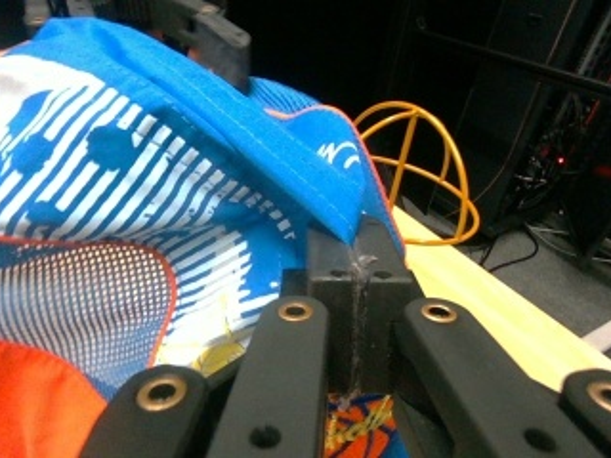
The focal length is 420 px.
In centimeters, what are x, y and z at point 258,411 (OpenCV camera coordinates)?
(-0.6, 2.4, 5.3)

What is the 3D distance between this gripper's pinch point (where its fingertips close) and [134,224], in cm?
5.8

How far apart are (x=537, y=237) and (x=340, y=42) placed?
4.255 feet

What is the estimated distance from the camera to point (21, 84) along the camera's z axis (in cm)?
12.2

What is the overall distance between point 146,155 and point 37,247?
4.1 cm

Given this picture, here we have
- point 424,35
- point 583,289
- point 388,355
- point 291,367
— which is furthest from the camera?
point 583,289

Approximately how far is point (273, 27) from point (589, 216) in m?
1.423

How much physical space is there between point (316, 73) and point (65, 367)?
1.414 meters

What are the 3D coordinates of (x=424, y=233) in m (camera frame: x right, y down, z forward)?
(0.192, 0.008, 0.671)

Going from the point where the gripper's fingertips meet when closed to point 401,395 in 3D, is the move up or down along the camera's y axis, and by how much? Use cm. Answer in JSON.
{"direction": "down", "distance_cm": 2.7}

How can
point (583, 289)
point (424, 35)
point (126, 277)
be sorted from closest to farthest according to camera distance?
point (126, 277), point (424, 35), point (583, 289)

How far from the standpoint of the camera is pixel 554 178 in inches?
72.86

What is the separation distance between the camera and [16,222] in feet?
0.381

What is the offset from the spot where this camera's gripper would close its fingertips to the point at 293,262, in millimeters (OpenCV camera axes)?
(-11, 3, 4)

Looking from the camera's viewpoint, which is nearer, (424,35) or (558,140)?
(424,35)

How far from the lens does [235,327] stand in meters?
0.107

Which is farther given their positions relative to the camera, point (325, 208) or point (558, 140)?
point (558, 140)

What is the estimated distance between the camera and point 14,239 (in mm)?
119

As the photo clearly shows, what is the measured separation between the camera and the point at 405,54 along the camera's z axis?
57.83 inches

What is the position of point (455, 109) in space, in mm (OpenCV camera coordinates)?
(571, -455, 1585)

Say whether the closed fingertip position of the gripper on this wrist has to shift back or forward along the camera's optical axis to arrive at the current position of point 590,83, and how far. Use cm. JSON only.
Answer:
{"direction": "forward", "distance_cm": 89.2}

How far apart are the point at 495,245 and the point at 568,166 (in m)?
0.492

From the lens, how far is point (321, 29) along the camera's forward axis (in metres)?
1.316

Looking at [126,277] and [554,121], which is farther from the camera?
[554,121]

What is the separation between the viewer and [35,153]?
0.381ft

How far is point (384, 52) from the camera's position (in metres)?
1.491

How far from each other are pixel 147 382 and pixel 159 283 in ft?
0.193
